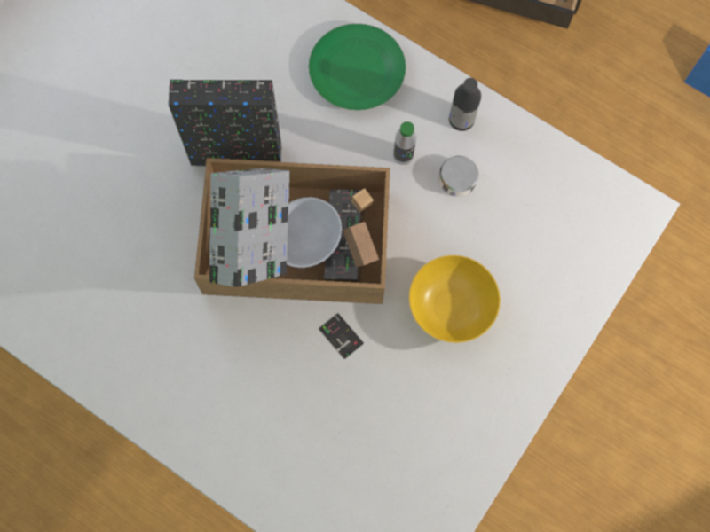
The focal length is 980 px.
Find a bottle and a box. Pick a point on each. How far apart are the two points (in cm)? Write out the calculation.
Bottle: pixel (465, 105), depth ≈ 206.1 cm
Box: pixel (226, 119), depth ≈ 192.1 cm
Offset across the image ≈ 48.8 cm
Depth offset = 206.1 − 192.1 = 14.0 cm
Straight-line distance = √(offset across the image² + depth offset²) = √(48.8² + 14.0²) = 50.8 cm
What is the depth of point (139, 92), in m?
2.19
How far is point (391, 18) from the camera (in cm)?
331.9
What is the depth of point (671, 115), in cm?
322.0
